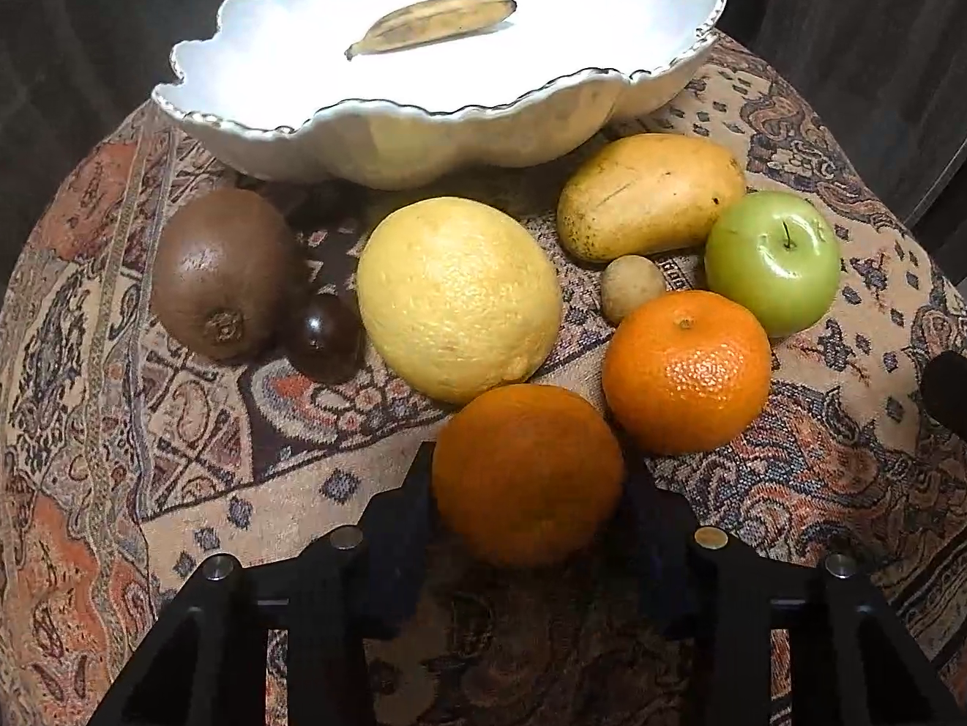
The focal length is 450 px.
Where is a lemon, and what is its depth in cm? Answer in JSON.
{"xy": [457, 289], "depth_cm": 10.3}
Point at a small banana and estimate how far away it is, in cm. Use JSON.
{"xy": [441, 17], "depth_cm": 21.4}
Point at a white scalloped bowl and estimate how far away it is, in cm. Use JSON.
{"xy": [607, 34], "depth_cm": 22.4}
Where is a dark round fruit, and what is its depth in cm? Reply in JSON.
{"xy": [323, 335], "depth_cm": 12.6}
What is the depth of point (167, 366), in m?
0.140
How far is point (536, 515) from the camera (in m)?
0.088
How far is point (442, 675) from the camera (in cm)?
9.7
